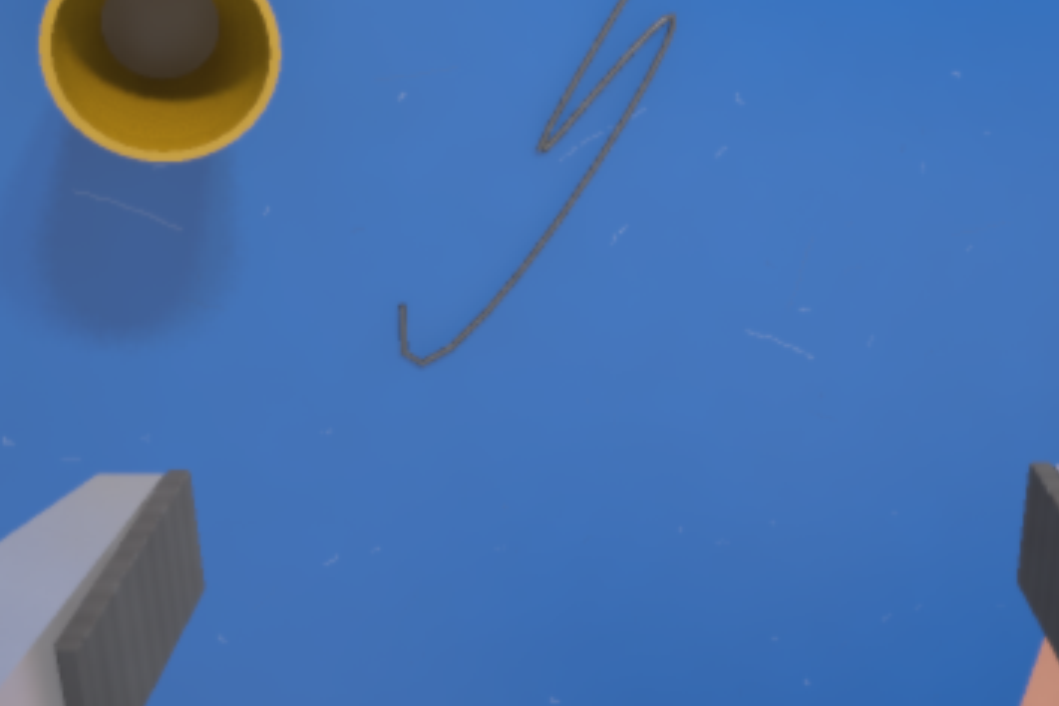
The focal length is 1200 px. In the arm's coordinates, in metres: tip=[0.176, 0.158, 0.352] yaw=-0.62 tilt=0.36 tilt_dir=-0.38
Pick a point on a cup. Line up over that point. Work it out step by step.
Cup: pixel (160, 49)
Going straight down, the gripper lands at: (274, 82)
Gap right in the picture ≈ -0.039 m
Gap up in the picture ≈ 0.015 m
Picture right, in the arm's axes = (cos(yaw), sin(yaw)) = (cos(-0.62), sin(-0.62)) = (0.814, -0.581)
Picture up, in the arm's axes = (-sin(yaw), cos(yaw)) = (0.581, 0.814)
Move = gap right × picture right + gap up × picture up = -0.039 × (0.814, -0.581) + 0.015 × (0.581, 0.814) = (-0.023, 0.035) m
Target = tip + move = (0.176, 0.158) + (-0.023, 0.035) = (0.153, 0.193) m
Distance to move = √((-0.023)² + 0.035²) = 0.042 m
Lined up before moving (within 0.02 m)? 0.042 ≥ 0.02, so no
